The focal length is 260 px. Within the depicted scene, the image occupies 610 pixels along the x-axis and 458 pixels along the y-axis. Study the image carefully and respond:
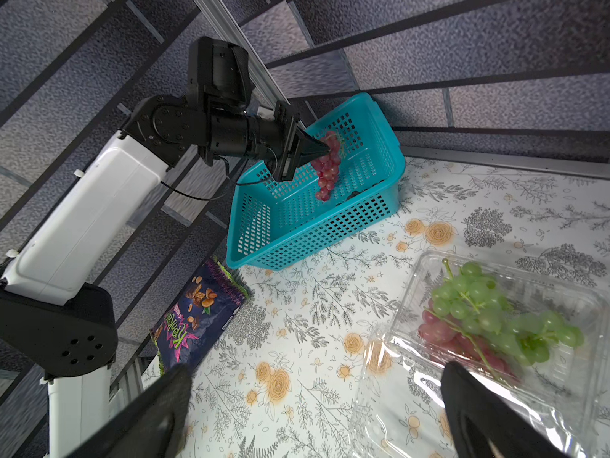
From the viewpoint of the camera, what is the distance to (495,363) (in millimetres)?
244

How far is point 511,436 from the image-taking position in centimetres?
6.3

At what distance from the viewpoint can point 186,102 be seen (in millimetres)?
319

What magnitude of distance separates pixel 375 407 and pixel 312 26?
583 mm

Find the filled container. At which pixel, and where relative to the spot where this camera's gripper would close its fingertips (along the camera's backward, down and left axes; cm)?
[593,305], offset (-16.3, 2.3, -29.8)

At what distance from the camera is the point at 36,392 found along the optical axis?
57.6cm

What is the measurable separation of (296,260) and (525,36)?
17.53 inches

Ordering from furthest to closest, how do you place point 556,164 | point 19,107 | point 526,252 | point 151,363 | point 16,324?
point 151,363
point 19,107
point 556,164
point 526,252
point 16,324

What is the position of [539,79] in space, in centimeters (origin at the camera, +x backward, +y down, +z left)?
(-32.4, -18.0, -30.4)

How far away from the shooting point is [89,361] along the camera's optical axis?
30.1 centimetres

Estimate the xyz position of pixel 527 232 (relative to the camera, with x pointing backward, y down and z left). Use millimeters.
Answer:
(-323, 4, -288)

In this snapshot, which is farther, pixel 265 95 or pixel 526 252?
pixel 265 95

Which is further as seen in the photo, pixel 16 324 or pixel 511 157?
pixel 511 157

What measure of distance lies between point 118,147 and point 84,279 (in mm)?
141

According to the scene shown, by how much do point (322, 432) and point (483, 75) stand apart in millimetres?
518

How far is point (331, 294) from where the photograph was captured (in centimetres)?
44.5

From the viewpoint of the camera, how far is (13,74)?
0.44 m

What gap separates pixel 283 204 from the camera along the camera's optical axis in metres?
0.66
